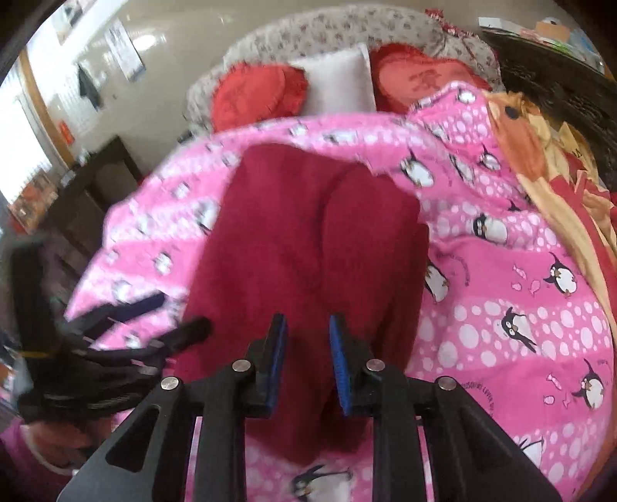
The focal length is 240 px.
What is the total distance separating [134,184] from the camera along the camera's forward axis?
152.4 centimetres

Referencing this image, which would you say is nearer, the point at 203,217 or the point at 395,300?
the point at 395,300

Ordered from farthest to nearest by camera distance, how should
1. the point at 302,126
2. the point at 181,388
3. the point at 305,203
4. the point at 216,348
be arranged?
the point at 302,126 > the point at 305,203 > the point at 216,348 > the point at 181,388

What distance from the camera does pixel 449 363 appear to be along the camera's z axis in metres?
0.155

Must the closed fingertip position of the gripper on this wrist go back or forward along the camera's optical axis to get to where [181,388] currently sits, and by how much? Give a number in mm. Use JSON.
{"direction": "back", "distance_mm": 69}

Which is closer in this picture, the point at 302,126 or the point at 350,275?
the point at 350,275

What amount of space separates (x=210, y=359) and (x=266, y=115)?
677mm

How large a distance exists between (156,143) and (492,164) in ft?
6.036

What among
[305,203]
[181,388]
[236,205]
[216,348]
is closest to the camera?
[181,388]

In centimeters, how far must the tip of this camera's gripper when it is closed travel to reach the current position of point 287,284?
4.3

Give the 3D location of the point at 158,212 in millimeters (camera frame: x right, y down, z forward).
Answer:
(-278, -86, 371)

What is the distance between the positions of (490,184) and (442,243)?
17.2 cm

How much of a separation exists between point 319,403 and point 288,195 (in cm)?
15.5

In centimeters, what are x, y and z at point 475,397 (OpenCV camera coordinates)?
(13.0, 10.8, 12.8)

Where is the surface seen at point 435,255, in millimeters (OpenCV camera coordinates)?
(131, -4, 223)

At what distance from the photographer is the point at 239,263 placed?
0.181 metres

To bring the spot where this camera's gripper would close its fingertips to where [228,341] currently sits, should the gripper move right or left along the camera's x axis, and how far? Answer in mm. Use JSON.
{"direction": "left", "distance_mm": 59}

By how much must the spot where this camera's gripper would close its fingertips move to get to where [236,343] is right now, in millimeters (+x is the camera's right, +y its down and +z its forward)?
(-53, 23, 27)

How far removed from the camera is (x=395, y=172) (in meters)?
0.252

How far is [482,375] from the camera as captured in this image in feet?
0.436

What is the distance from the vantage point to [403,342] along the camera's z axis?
15.5 cm

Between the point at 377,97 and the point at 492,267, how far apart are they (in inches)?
27.77

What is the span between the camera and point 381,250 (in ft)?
0.514

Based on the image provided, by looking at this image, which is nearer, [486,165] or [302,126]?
[486,165]

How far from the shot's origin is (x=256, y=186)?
20.6 cm

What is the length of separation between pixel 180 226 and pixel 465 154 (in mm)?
501

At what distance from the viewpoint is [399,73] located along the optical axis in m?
0.555
